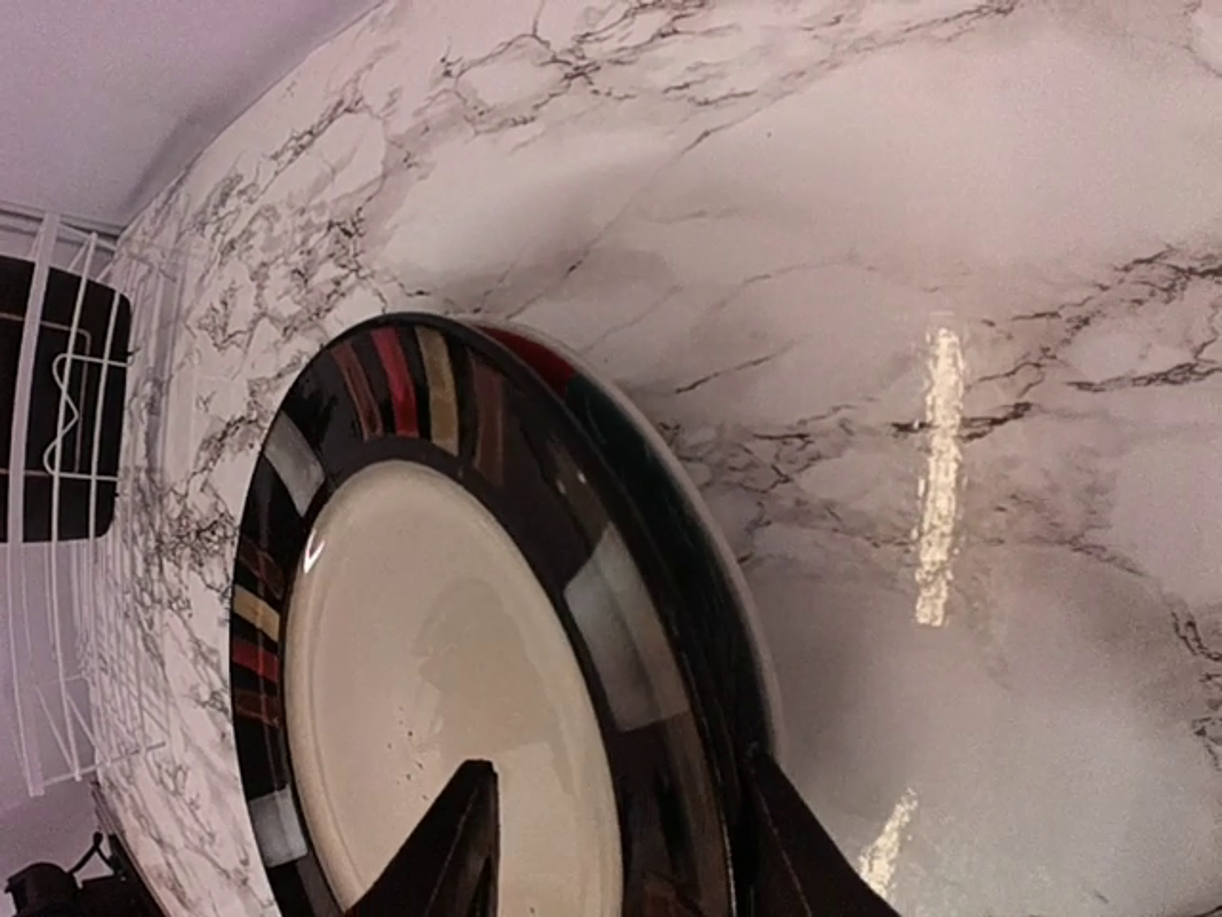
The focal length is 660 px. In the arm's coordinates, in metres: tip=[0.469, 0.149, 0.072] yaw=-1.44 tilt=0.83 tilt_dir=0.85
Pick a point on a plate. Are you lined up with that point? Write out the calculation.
Plate: pixel (455, 593)
Going straight down, the gripper lands at: (616, 779)
Error right in the picture ≈ -0.062 m
Error up in the picture ≈ 0.026 m
Picture right, in the arm's axes = (cos(yaw), sin(yaw)) = (cos(-1.44), sin(-1.44)) = (0.130, -0.991)
Picture up, in the arm's axes = (-sin(yaw), cos(yaw)) = (0.991, 0.130)
Move = error right · picture right + error up · picture up = -0.062 · (0.130, -0.991) + 0.026 · (0.991, 0.130) = (0.018, 0.065) m
New position = tip + move = (0.469, 0.149) + (0.018, 0.065) = (0.487, 0.214) m
Length of the move = √(0.018² + 0.065²) = 0.067 m
Lined up (within 0.02 m)? 0.067 ≥ 0.02, so no
